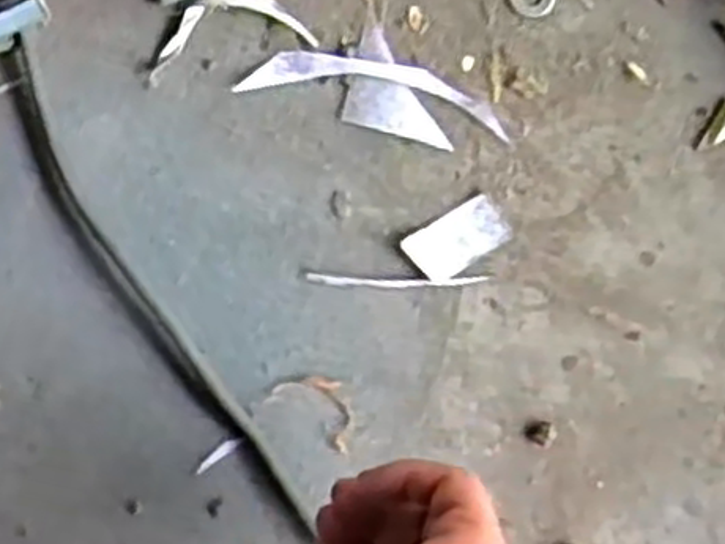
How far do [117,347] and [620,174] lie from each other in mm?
241

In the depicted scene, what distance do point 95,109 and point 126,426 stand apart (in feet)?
0.474

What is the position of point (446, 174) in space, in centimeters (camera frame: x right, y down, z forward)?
(3.8, -4.4, 51.2)

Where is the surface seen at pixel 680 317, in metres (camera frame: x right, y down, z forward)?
(0.143, 0.021, 0.517)

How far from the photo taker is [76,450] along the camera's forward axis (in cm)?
50.8

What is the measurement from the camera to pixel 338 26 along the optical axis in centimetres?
50.8

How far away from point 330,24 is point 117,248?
0.458 ft

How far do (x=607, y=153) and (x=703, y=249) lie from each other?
2.41 inches

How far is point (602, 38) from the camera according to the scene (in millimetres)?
514

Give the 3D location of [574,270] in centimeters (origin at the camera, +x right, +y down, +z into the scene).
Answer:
(9.5, -0.1, 51.2)

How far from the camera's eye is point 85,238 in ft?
1.657

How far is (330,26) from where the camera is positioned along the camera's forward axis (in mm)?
508

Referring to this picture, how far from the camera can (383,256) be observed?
51.0 cm

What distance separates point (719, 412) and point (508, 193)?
137 millimetres

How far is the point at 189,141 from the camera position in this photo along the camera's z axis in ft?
1.670

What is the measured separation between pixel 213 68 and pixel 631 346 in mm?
227

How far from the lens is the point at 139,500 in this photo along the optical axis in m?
0.504

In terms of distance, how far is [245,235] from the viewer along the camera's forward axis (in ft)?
1.665
